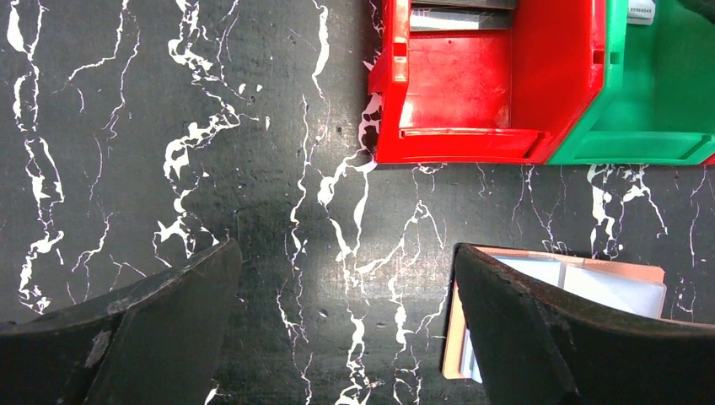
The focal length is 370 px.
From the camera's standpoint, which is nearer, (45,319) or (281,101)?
(45,319)

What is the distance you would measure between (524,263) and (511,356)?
0.199 m

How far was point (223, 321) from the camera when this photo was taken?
0.132 metres

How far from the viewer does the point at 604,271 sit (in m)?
0.281

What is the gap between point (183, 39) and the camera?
0.805 ft

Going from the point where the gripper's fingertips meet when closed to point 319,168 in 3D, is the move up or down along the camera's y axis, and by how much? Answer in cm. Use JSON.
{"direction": "up", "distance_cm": 4.5}

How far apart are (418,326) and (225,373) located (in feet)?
0.485

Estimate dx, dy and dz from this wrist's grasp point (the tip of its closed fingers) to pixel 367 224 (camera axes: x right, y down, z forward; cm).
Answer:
(1.4, -0.5, 12.0)

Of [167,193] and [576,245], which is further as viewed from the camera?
[576,245]

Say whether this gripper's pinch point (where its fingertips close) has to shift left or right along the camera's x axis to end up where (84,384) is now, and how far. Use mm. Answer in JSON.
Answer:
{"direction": "left", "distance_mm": 45}

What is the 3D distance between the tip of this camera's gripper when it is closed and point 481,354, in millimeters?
63

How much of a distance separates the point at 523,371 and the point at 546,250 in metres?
0.228

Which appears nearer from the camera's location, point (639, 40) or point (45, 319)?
point (45, 319)

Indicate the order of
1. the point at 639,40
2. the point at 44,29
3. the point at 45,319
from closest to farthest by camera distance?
1. the point at 45,319
2. the point at 44,29
3. the point at 639,40

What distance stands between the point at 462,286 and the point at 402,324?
0.491ft

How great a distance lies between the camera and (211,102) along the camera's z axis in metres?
0.251

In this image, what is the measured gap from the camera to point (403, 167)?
27.0 cm

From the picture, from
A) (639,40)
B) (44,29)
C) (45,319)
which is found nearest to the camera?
(45,319)

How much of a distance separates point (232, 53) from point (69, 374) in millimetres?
234

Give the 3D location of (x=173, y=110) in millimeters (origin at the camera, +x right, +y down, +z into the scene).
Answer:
(-122, -65, 248)

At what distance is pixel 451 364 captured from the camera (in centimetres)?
28.0

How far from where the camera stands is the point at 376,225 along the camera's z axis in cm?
27.0

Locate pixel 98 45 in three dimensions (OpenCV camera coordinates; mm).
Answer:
(-168, -107, 240)

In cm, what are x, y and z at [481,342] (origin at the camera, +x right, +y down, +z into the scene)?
(4.3, 4.5, 12.0)

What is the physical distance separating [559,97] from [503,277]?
6.64 inches

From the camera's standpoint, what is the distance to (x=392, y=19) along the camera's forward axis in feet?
0.611

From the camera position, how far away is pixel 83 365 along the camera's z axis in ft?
0.207
